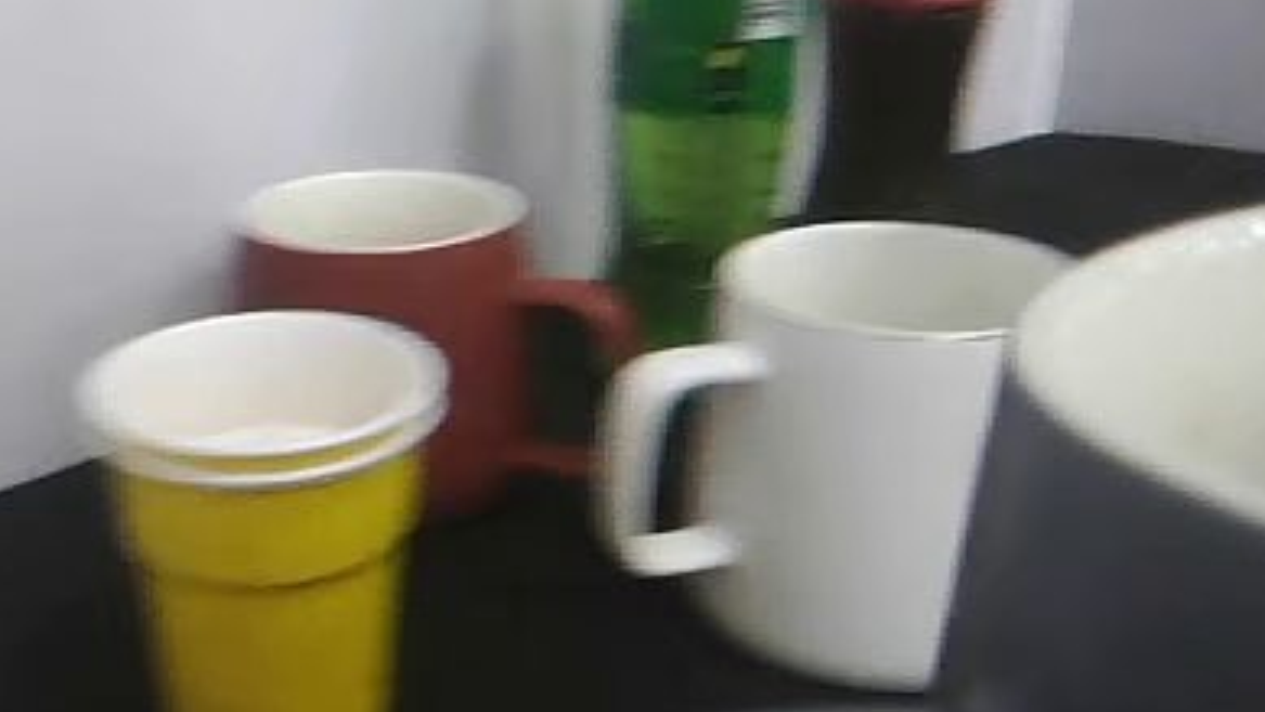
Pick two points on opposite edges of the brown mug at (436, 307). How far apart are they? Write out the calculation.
Actual span ~ 11.6 cm
Edge pixels: (316, 175), (587, 474)
Span in pixels = sqrt((587 - 316)**2 + (474 - 175)**2) = 404 px
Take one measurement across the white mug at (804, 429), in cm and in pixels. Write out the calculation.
Actual span ~ 11.0 cm
Edge pixels: (738, 637), (870, 225)
Span in pixels = sqrt((870 - 738)**2 + (637 - 225)**2) = 433 px
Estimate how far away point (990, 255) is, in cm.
38.5
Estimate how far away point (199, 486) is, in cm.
30.1
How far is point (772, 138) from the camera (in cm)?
49.3
